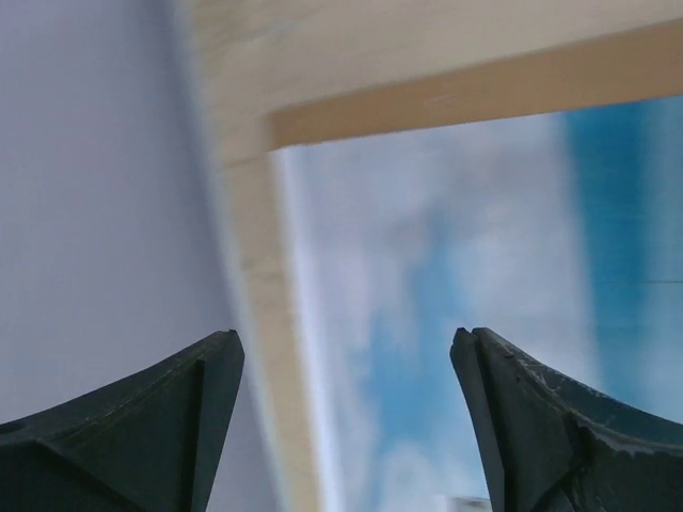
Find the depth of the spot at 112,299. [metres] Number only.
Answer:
0.270
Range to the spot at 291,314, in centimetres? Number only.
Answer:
29.0
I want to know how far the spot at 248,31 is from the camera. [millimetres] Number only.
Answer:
267
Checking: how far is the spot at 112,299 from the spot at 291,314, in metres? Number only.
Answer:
0.102
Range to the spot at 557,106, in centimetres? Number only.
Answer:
20.5
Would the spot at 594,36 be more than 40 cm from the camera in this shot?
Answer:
Nope.
